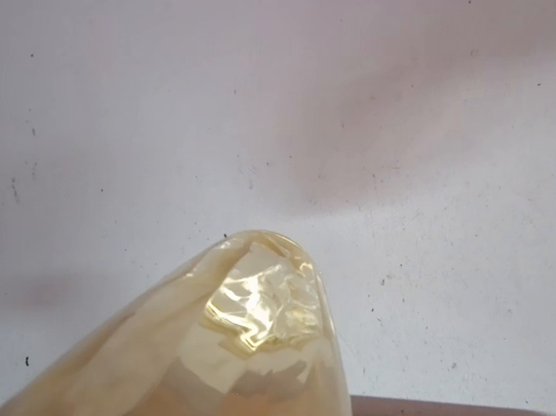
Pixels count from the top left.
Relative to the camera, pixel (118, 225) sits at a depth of 36.0 cm.
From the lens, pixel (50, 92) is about 39.8 cm away.
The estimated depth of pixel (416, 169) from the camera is 25.1 cm.
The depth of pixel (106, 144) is 36.7 cm.
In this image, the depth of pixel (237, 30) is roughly 31.5 cm.
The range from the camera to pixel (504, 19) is 23.1 cm.
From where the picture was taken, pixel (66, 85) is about 39.0 cm away.
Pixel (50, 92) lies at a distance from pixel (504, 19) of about 35.2 cm.
